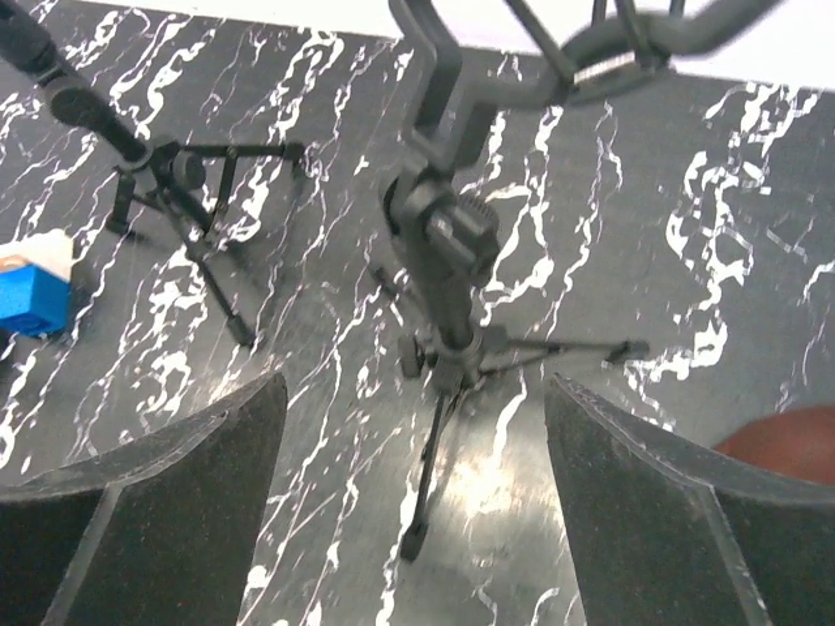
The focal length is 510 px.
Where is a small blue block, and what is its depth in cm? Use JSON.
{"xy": [33, 296], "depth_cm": 35.5}
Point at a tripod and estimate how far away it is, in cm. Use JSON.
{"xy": [161, 172], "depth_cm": 29.5}
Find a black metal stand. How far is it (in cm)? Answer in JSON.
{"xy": [445, 231], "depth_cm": 12.8}
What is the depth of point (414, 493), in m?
0.293
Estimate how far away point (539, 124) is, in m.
0.374
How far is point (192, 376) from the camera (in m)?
0.345
